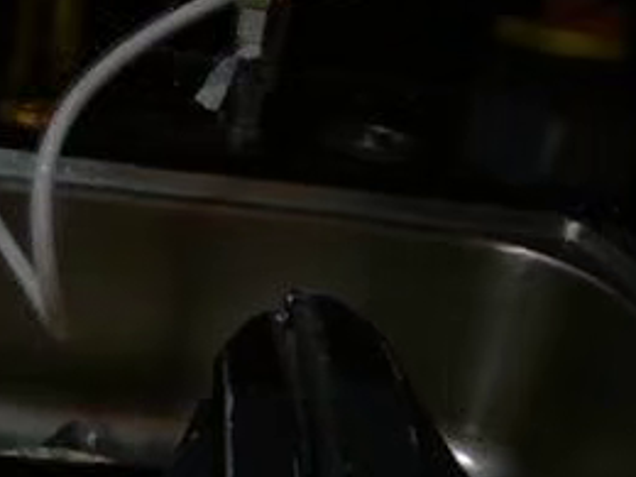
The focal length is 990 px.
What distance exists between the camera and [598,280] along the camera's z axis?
2.304 ft

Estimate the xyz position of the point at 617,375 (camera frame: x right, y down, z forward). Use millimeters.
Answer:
(187, 86, 653)

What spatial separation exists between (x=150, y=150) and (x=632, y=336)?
0.345m

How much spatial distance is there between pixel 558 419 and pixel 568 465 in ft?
0.103

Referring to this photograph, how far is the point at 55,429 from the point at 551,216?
1.303ft

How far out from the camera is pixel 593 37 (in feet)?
2.437

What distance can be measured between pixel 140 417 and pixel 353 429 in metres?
0.660

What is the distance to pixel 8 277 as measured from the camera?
650 millimetres

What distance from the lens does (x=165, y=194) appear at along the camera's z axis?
68.8 cm

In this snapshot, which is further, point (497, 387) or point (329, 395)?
point (497, 387)

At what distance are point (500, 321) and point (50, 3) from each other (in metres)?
0.387

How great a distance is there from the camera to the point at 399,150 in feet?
2.536

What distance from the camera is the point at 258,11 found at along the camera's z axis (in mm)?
700

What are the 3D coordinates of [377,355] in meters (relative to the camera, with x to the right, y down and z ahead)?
(0.005, 0.011, 0.095)

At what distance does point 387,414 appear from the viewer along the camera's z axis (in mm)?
86

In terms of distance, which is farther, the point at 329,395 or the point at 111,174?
the point at 111,174

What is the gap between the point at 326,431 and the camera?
8.3 cm

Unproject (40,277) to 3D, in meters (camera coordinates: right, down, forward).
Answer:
(-0.147, 0.021, 0.513)

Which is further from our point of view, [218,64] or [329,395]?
[218,64]

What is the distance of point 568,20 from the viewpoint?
742 mm
